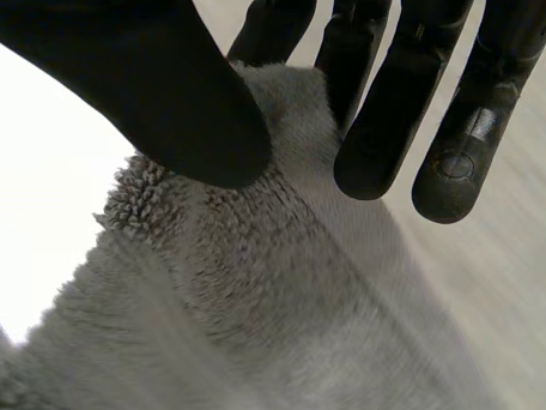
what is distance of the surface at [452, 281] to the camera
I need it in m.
0.534 m
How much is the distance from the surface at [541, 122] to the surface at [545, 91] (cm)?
3.3 cm
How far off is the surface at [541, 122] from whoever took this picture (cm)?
48.9 cm
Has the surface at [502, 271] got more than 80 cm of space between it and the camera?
no
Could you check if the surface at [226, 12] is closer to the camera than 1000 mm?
yes
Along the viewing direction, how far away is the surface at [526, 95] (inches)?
19.4 in
